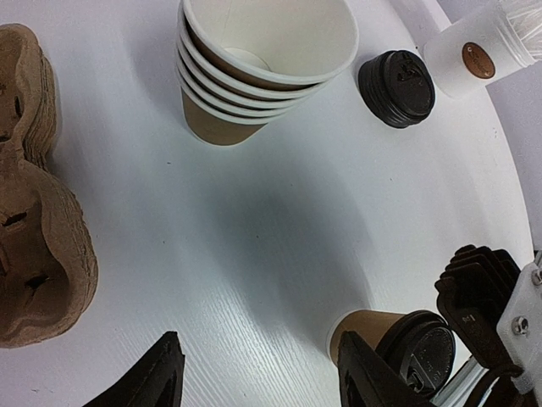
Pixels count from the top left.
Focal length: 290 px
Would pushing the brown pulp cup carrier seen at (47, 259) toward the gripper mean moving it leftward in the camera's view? No.
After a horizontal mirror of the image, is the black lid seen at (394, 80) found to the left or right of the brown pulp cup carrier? Left.
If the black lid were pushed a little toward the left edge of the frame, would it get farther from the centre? No.
